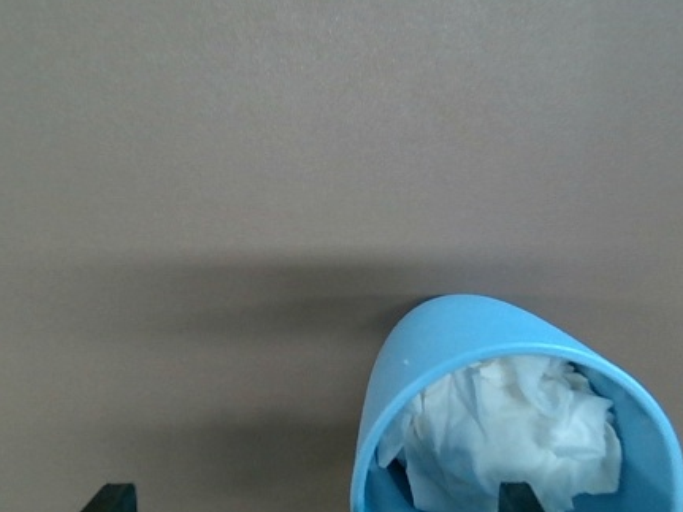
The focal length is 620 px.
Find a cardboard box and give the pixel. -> I can't spot any cardboard box.
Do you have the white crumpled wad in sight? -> yes
